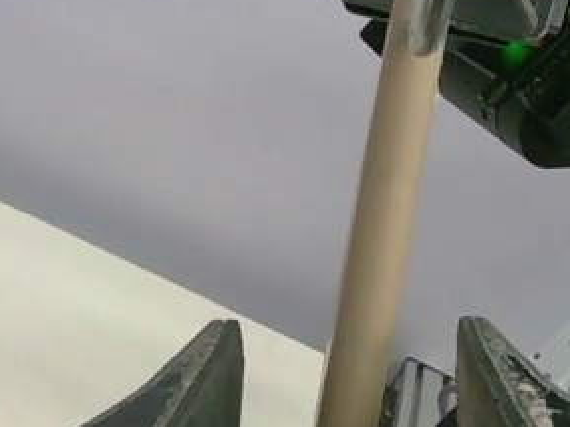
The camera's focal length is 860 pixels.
[INFO] lens-to-pixel (253, 209) distance: 88.2 centimetres.
[INFO] point-to-point distance pixel (338, 145)–pixel (553, 277): 25.1 centimetres.
[INFO] estimated depth of pixel (408, 402): 81.5 centimetres.
[INFO] true distance pixel (173, 104) to pixel (253, 209): 13.1 centimetres.
